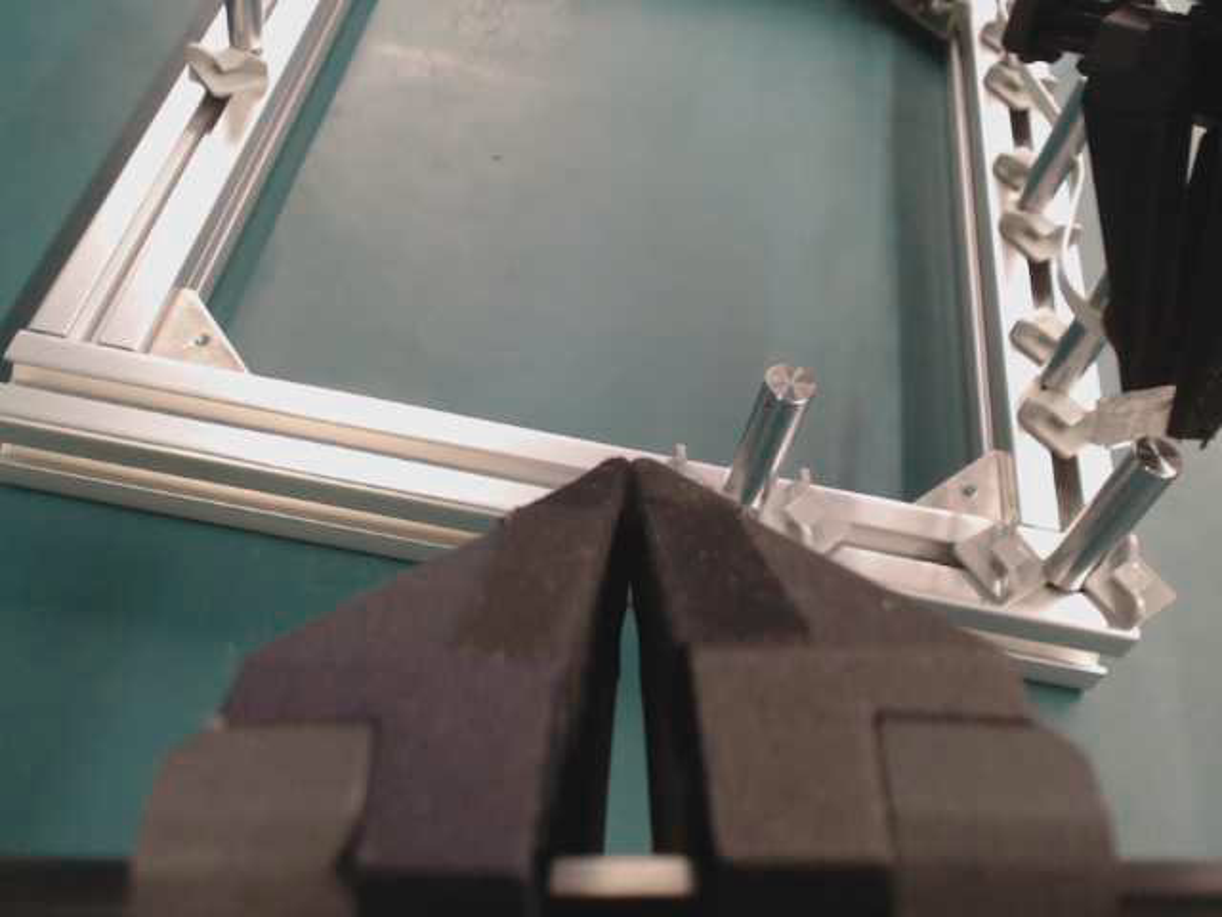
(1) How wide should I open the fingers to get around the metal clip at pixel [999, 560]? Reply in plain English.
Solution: Around 0.6 inches, I'd say.
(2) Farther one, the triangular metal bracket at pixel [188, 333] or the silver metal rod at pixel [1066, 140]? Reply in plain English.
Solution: Farther: the silver metal rod
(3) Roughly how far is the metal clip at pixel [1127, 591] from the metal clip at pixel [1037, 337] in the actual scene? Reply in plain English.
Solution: Approximately 3.6 inches.
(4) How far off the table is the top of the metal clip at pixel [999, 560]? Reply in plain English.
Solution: It reaches 1.2 inches.
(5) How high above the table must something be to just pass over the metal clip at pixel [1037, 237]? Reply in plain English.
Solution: It reaches 1.3 inches.
